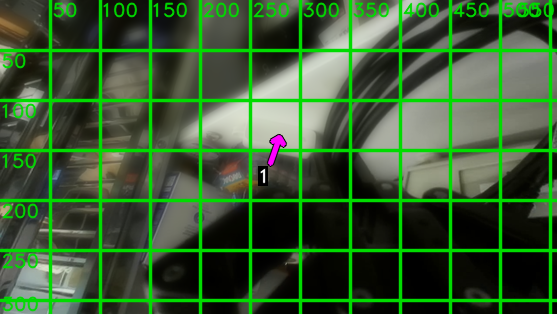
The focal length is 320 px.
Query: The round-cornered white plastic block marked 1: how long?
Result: My estimate is 3 inches.
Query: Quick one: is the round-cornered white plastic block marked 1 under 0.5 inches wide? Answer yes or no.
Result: No
